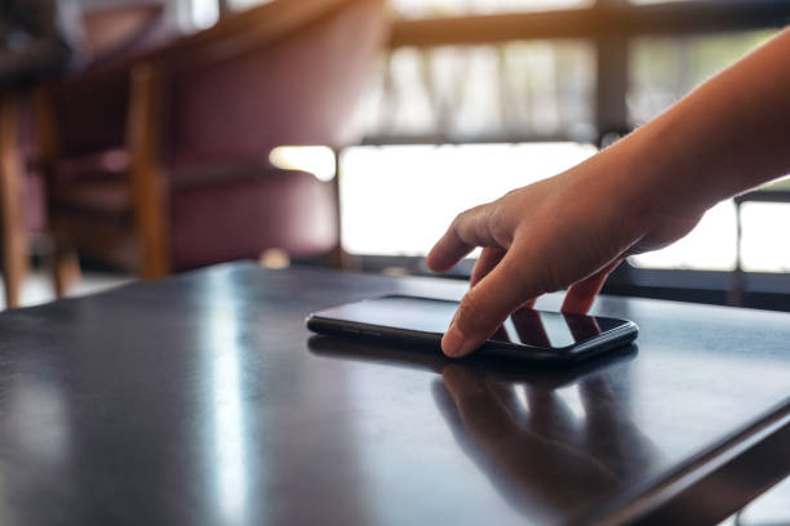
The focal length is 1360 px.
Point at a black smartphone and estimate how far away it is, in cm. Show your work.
Position in the image: (505, 342)
Endpoints: (309, 316), (634, 339)
Span in the image = sqrt((634 - 309)**2 + (339 - 316)**2) = 326 px
True span ~ 14.0 cm
Depth = focal length * true span / span in the image = 1360 * 14.0 / 326 = 58.4 cm
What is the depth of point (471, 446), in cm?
49.6
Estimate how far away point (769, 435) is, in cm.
50.4
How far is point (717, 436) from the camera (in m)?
0.497
